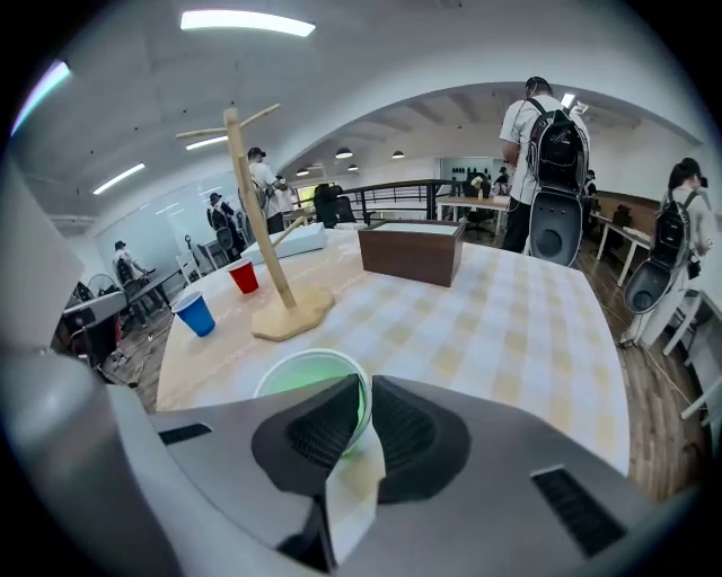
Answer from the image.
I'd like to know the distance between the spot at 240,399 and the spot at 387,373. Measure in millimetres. 181
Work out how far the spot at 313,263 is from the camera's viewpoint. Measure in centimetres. 51.3
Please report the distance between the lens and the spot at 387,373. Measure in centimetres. 17.9
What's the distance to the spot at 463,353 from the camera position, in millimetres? 183
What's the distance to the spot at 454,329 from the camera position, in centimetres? 21.7
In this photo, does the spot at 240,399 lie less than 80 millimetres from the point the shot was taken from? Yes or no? No
